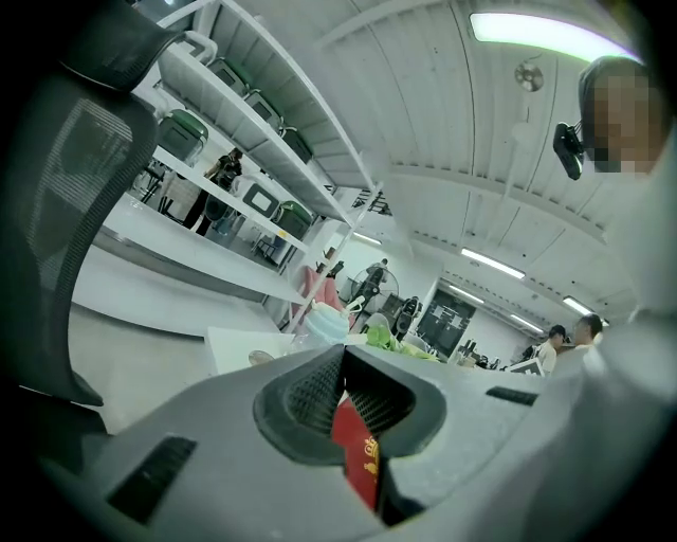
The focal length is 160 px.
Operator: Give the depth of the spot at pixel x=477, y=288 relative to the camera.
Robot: 3.93 metres
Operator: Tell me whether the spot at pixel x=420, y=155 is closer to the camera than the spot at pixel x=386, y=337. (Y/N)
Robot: N
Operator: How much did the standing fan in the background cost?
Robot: The photo can't show what the fan cost.
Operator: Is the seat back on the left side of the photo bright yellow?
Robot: No, it's black
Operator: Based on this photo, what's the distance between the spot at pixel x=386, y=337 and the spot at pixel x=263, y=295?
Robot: 1.73 metres
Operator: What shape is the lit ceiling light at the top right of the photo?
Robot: Long and narrow
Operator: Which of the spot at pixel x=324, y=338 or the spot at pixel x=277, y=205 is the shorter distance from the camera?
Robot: the spot at pixel x=324, y=338
